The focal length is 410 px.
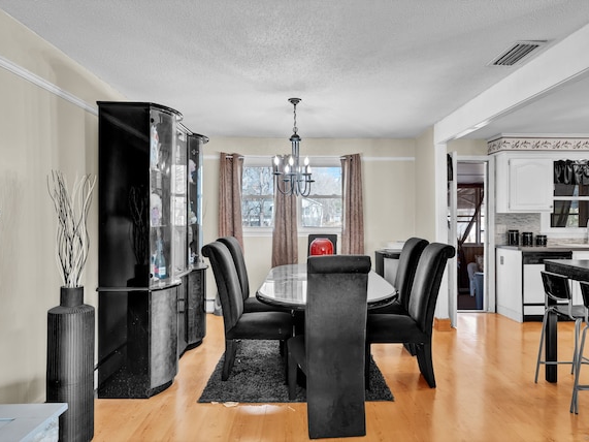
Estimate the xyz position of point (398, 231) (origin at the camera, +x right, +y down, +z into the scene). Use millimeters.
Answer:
(1497, 155, 5850)

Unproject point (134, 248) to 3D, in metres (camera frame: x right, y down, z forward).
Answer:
(-1.17, 0.20, 3.06)

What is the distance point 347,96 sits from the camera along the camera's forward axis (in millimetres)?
3825

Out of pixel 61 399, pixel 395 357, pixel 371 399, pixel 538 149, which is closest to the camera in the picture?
pixel 61 399

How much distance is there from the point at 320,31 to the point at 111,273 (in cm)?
223

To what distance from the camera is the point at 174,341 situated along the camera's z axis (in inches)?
129

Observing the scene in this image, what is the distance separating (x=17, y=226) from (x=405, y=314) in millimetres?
2897

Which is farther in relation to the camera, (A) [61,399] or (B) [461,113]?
(B) [461,113]

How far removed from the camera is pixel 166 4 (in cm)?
224

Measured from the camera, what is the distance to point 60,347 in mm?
2357

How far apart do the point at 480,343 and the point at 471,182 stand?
438 centimetres

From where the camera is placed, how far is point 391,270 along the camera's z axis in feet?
16.4

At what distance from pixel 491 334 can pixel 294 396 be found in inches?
110

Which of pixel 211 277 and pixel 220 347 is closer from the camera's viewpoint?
pixel 220 347

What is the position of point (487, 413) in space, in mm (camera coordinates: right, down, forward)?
(1285, 1281, 2696)

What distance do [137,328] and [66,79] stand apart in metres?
1.83

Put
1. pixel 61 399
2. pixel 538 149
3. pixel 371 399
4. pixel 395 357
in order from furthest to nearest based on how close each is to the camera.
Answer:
pixel 538 149 > pixel 395 357 > pixel 371 399 > pixel 61 399

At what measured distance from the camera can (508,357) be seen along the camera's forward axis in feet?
12.5

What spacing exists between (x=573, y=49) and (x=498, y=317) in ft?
12.7

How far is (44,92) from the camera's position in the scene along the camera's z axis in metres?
2.66

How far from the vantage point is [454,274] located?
4.93 metres

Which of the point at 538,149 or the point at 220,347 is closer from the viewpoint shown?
the point at 220,347

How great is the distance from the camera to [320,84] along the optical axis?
348 centimetres
